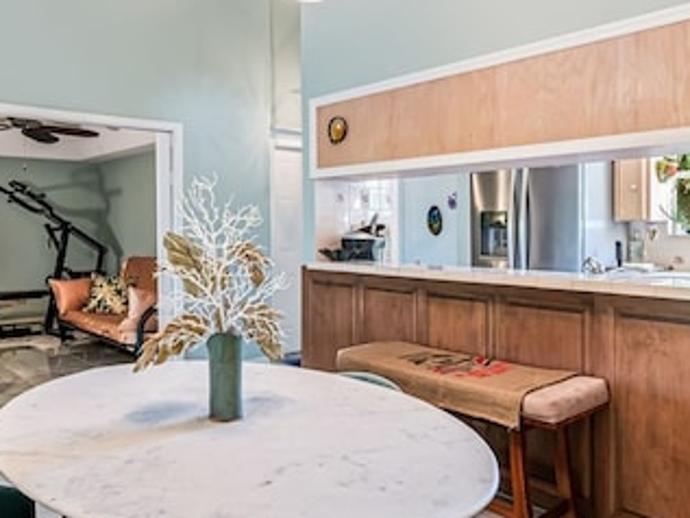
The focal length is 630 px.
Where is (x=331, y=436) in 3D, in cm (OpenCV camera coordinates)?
(-4, 45, 164)

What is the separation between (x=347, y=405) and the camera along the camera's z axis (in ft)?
6.22

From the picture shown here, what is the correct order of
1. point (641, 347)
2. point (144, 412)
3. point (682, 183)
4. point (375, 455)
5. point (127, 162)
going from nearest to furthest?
point (375, 455) → point (144, 412) → point (641, 347) → point (682, 183) → point (127, 162)

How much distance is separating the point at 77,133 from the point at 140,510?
6.72 metres

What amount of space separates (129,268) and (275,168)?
1.97 m

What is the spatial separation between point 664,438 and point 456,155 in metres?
1.61

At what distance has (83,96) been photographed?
4.49 metres

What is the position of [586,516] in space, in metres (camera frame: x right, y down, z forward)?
(1.00, 1.07, 2.76)

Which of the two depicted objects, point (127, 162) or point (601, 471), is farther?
point (127, 162)

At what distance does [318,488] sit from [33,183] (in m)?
7.91

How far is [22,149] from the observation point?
299 inches

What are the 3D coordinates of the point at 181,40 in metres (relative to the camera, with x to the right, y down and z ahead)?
(-1.36, -1.83, 5.03)

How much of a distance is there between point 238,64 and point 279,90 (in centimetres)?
49

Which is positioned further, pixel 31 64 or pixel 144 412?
pixel 31 64

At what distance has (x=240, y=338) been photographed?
5.83 ft

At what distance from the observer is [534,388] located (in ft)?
8.34

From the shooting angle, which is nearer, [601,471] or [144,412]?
[144,412]

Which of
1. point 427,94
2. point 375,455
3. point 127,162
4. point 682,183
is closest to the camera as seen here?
point 375,455

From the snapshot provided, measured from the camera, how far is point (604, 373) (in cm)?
268

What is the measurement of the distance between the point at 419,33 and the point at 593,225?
191cm

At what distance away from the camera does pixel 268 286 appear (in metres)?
1.86

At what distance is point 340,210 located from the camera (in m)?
4.36

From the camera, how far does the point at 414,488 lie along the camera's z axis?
4.37ft
